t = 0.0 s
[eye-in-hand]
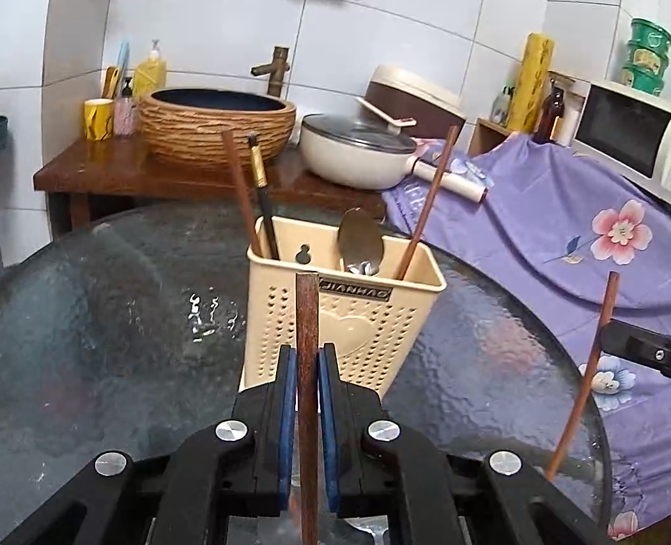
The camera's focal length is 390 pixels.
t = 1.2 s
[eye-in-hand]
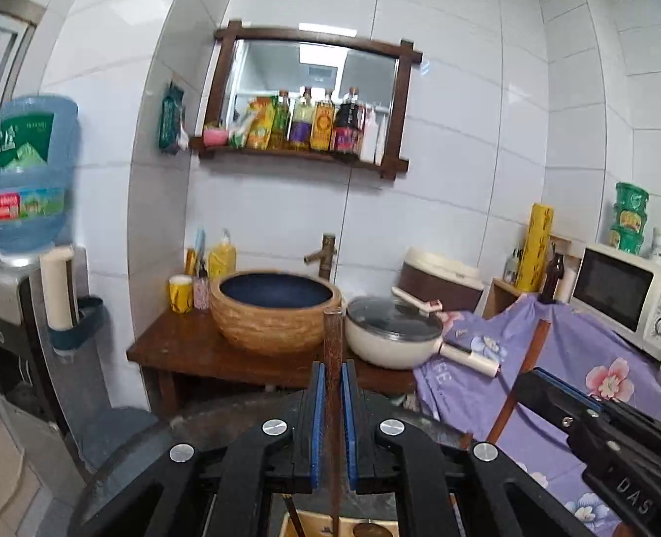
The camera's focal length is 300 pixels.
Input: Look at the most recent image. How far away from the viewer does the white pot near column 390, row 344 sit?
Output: Approximately 73.1cm
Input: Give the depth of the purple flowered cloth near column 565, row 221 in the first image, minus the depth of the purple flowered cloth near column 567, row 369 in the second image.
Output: 21.4cm
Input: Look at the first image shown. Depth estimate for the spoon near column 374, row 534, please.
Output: Approximately 24.2cm
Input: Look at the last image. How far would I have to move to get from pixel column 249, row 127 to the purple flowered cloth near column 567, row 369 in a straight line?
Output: Approximately 127.2cm
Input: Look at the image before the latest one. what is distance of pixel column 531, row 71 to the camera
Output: Approximately 106.2cm
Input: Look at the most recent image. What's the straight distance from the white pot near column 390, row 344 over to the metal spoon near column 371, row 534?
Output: Approximately 54.7cm
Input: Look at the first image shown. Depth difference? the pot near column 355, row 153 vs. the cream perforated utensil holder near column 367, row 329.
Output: Approximately 51.8cm
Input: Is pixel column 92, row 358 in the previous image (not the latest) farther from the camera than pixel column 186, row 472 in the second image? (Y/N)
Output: Y
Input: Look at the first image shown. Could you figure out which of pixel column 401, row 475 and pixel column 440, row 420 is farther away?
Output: Pixel column 440, row 420
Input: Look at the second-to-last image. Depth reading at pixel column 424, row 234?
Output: Approximately 88.9cm
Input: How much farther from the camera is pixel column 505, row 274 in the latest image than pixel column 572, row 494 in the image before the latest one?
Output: 88.8cm
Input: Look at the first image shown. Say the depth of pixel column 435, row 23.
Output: Approximately 108.7cm
